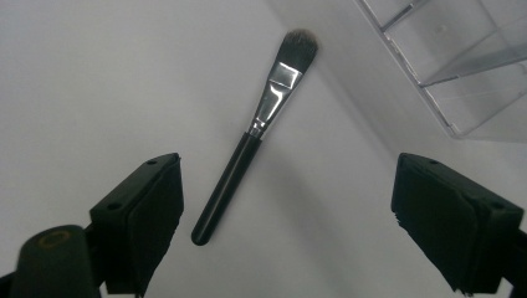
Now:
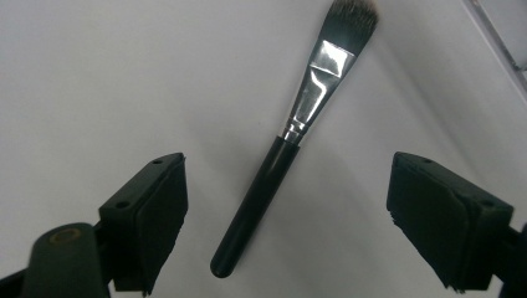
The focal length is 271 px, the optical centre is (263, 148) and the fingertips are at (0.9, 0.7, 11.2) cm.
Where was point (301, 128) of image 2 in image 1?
[262, 126]
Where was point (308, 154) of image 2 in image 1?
[269, 147]
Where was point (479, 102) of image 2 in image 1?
[397, 110]
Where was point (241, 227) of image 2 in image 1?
[216, 203]
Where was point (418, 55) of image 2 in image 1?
[350, 73]
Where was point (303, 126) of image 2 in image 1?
[264, 124]
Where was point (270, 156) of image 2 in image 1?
[239, 147]
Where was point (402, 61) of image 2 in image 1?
[338, 78]
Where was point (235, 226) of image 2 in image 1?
[210, 204]
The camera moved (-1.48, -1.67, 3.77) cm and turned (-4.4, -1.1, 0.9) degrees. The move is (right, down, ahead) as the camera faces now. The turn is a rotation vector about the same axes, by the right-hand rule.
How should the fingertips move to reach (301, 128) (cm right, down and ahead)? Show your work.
Match in image 1: (262, 126)
Lens distortion: small
Corrected for the turn = (262, 126) rotated by (4.4, 1.1, -0.9) degrees = (267, 105)
Parallax in x = 267 − 301 = -34 px
Pixels from centre = 267 − 263 = 4 px
Depth = (focal length × move right − pixels from centre × move ahead) ÷ parallax = (271 × (-1.48) − 4 × 3.77) ÷ (-34) = (-401.08 − 15.08) ÷ (-34) = -416.16 ÷ (-34) = 12.2 cm
Right of the camera = (x − centre x) × depth ÷ focal length = (301 − 263) × 12.2 ÷ 271 = 1.7 cm
Down from the camera = (y − centre y) × depth ÷ focal length = (128 − 148) × 12.2 ÷ 271 = -0.9 cm
Offset = (right, down, depth) − fingertips = (1.7, -0.9, 12.2) − (0.9, 0.7, 11.2) = (0.8, -1.6, 1.0) cm
Between the fingers? maybe
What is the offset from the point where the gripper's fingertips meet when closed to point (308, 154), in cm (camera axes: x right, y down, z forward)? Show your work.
Match in image 1: (269, 147)
Lens distortion: small
Corrected for the turn = (269, 147) rotated by (4.4, 1.1, -0.9) degrees = (274, 126)
Parallax in x = 274 − 308 = -34 px
Pixels from centre = 274 − 263 = 11 px
Depth = (focal length × move right − pixels from centre × move ahead) ÷ parallax = (271 × (-1.48) − 11 × 3.77) ÷ (-34) = (-401.08 − 41.47) ÷ (-34) = -442.55 ÷ (-34) = 13.0 cm
Right of the camera = (x − centre x) × depth ÷ focal length = (308 − 263) × 13.0 ÷ 271 = 2.2 cm
Down from the camera = (y − centre y) × depth ÷ focal length = (154 − 148) × 13.0 ÷ 271 = 0.3 cm
Offset = (right, down, depth) − fingertips = (2.2, 0.3, 13.0) − (0.9, 0.7, 11.2) = (1.3, -0.4, 1.8) cm
Between the fingers? no
